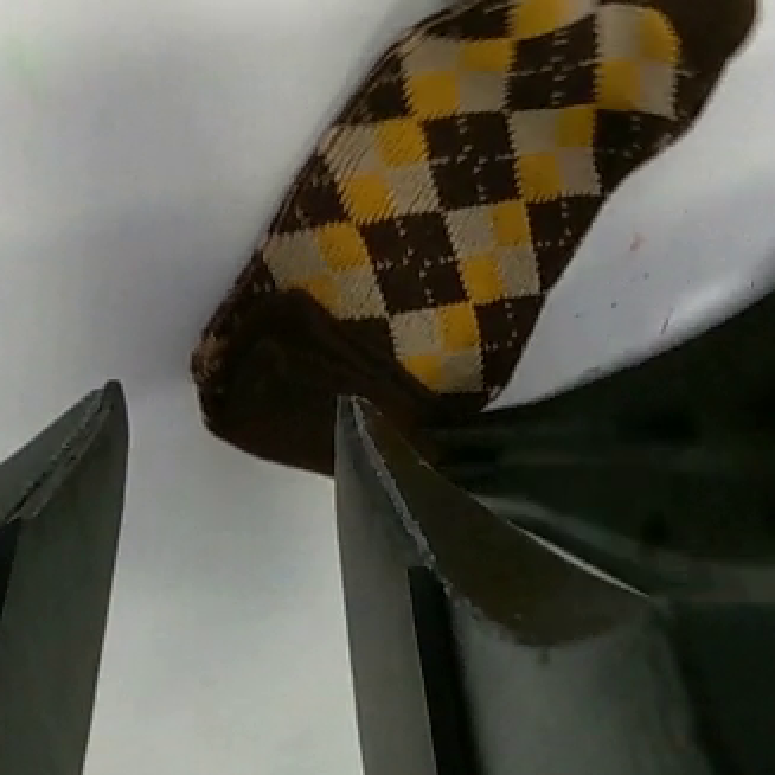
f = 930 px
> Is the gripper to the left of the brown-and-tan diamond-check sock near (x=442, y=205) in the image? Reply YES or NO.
YES.
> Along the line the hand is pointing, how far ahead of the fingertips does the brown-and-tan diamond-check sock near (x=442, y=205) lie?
7.9 centimetres.
